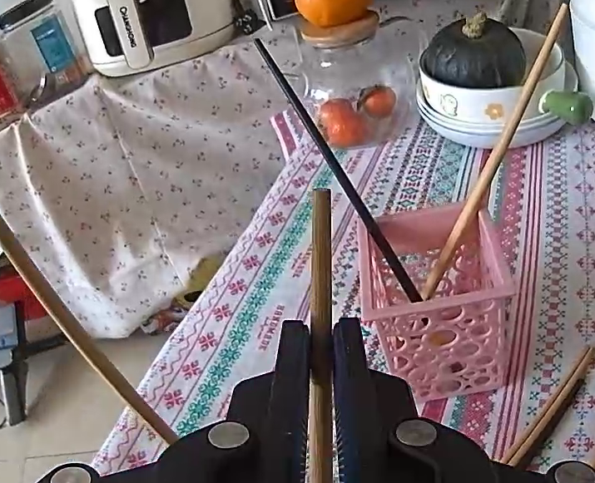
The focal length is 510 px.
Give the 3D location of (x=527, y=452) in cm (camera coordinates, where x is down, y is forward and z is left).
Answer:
(12.5, 25.8, -13.0)

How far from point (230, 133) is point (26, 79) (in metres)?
0.332

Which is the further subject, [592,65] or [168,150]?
[168,150]

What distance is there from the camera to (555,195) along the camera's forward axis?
0.407 meters

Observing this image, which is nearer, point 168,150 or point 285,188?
point 285,188

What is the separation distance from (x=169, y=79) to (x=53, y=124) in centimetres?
19.1

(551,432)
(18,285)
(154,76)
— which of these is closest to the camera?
(551,432)

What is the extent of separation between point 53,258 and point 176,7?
1.490ft

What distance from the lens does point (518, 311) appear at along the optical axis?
337 mm

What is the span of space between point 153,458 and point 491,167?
0.956 ft

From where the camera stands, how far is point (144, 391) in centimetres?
37.9

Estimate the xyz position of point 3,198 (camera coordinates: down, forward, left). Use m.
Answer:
(-0.062, 0.733, 0.477)

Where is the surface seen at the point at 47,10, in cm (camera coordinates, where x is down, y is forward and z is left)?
(-33.1, 63.4, 37.2)

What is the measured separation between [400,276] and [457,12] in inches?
19.96

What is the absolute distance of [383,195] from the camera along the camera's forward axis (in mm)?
472

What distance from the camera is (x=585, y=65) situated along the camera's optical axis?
42.0 cm

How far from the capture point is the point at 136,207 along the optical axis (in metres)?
0.769

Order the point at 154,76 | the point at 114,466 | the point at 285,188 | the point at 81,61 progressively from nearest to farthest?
1. the point at 114,466
2. the point at 285,188
3. the point at 154,76
4. the point at 81,61

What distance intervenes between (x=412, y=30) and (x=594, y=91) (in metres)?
0.224

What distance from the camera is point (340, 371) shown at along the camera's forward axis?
10.1 cm

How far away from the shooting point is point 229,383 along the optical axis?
36.6 cm

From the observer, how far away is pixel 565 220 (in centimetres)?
38.2

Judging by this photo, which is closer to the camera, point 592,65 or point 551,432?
point 551,432
